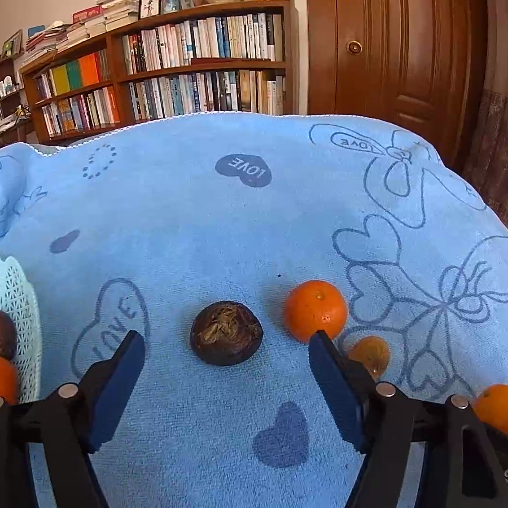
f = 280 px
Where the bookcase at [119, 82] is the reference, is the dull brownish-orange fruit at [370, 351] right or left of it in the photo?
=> right
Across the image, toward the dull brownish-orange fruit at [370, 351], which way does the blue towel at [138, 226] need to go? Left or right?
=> right
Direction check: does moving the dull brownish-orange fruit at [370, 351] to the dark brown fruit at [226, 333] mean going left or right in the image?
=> left
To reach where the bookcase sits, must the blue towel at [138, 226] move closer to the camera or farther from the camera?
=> farther
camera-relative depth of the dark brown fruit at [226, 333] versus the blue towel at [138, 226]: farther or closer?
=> closer
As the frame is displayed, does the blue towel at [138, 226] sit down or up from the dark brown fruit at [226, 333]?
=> up
